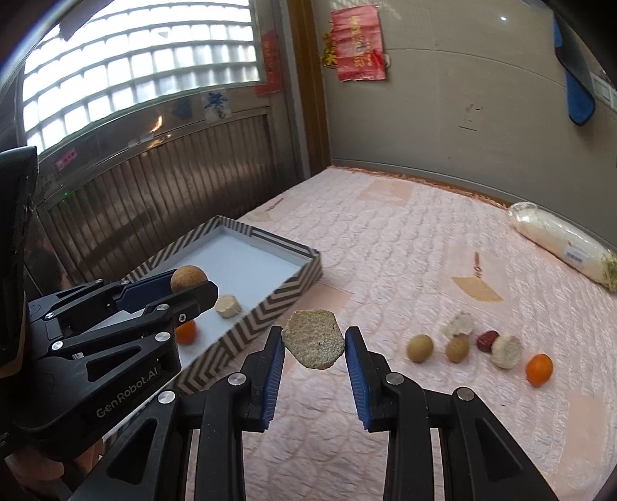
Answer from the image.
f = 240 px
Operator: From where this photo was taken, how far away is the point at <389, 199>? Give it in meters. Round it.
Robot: approximately 0.44 m
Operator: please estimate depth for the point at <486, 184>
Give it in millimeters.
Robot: approximately 512 mm
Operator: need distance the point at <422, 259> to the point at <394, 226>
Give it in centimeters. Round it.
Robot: approximately 9 cm
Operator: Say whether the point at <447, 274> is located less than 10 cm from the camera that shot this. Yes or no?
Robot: no
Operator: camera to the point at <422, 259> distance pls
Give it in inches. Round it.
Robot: approximately 12 in
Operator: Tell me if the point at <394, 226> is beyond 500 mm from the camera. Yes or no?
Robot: no
